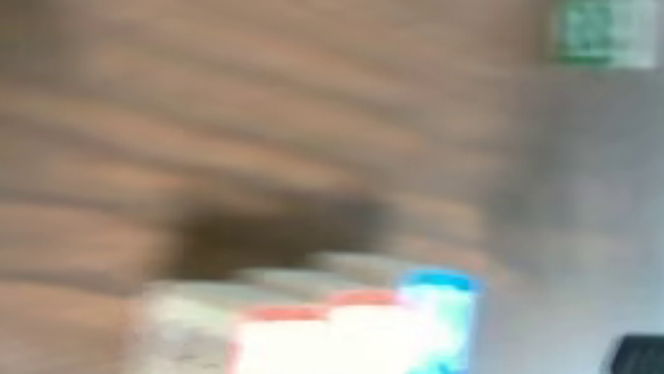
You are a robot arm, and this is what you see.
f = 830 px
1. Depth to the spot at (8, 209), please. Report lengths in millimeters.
142
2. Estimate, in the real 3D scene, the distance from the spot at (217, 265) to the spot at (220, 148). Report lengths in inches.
1.1
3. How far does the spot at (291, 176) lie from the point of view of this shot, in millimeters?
210
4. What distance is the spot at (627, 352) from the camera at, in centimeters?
26.2
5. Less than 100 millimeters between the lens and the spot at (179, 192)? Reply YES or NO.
NO.
